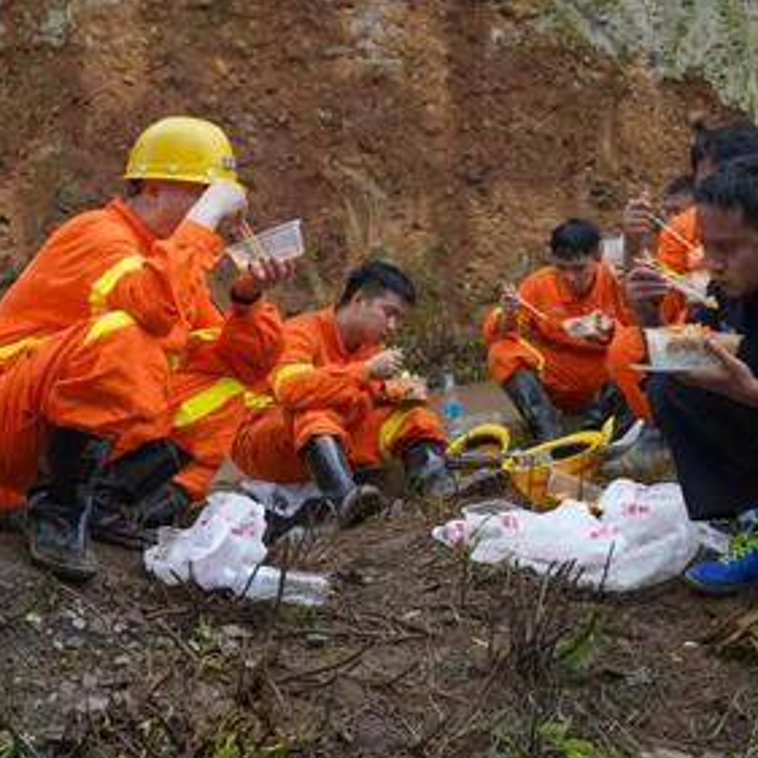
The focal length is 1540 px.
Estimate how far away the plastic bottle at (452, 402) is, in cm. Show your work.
Endpoints: (445, 369), (457, 432)
Actual size ≈ 31.4 cm
Size in the image = √((457 - 445)² + (432 - 369)²) = 64 px
Depth = focal length · actual size / size in the image = 1540 · 31.4 / 64 = 755.6 cm
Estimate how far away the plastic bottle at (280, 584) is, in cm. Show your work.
Endpoints: (244, 582), (332, 591)
Actual size ≈ 23.0 cm
Size in the image = √((332 - 244)² + (591 - 582)²) = 88 px
Depth = focal length · actual size / size in the image = 1540 · 23.0 / 88 = 402.5 cm
